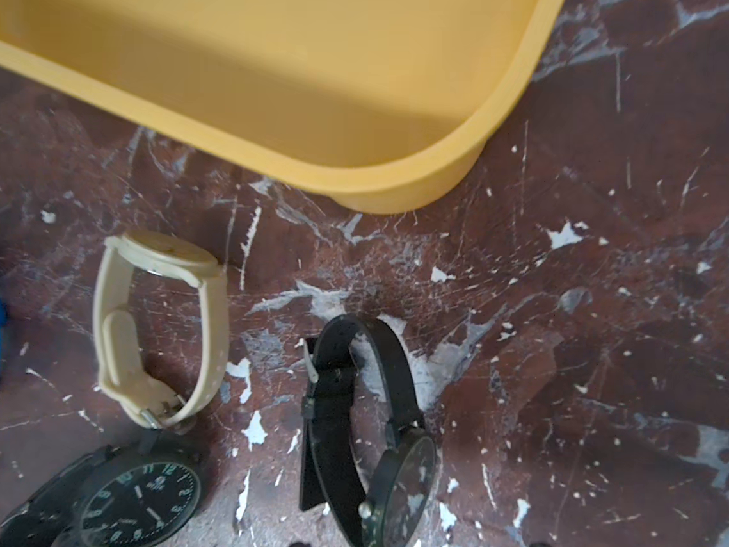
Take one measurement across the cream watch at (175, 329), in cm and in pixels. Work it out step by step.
Real span ≈ 5.2 cm
Opposite edges: (93, 326), (228, 331)
Apparent span = √((228 - 93)² + (331 - 326)²) = 135 px
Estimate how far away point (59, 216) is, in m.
0.19
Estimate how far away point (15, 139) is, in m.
0.19
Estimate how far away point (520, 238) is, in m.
0.17
